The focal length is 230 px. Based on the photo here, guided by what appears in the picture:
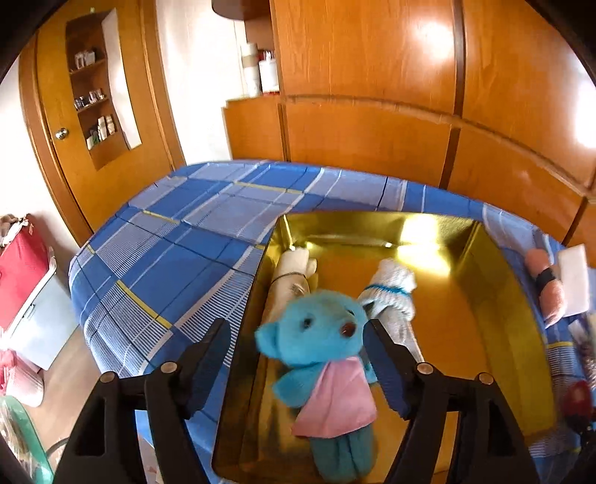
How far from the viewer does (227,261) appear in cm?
28.7

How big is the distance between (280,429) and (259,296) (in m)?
0.117

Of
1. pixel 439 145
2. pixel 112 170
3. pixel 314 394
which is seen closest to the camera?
pixel 314 394

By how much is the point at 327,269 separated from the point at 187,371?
20.7cm

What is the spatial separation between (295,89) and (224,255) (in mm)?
391

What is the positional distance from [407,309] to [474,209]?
1.009 ft

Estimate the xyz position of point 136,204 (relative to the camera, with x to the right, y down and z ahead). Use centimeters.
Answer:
(-39.9, -13.8, 45.9)

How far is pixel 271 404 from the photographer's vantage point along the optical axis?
16.0 centimetres

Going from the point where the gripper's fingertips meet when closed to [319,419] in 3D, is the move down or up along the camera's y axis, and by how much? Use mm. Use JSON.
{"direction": "down", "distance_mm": 65}

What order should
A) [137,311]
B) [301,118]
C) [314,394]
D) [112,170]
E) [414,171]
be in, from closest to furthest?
[314,394] < [137,311] < [414,171] < [301,118] < [112,170]

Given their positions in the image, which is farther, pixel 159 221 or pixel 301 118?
pixel 301 118

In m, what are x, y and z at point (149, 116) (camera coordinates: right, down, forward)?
(-0.995, -0.971, 1.079)

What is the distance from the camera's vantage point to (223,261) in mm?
287

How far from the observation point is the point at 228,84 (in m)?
0.910

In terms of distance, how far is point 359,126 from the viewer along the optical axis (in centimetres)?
39.7

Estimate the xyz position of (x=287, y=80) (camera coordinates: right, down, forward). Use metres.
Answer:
(-0.021, -0.394, 0.389)

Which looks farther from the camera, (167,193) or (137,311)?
(167,193)

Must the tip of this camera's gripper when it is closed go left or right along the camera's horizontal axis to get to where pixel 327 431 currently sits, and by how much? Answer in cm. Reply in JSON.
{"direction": "right", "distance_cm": 2.0}

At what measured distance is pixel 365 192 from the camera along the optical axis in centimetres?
37.6

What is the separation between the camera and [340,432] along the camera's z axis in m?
0.113

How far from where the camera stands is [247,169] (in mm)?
504

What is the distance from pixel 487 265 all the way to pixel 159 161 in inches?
70.50

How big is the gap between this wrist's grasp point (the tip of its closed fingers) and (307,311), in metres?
0.029

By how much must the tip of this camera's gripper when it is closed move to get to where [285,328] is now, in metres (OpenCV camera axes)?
(-0.007, 0.013, 0.026)

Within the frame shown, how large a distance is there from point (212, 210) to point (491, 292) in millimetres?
443

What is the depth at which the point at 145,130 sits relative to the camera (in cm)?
110.9

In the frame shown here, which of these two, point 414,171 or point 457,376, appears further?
point 414,171
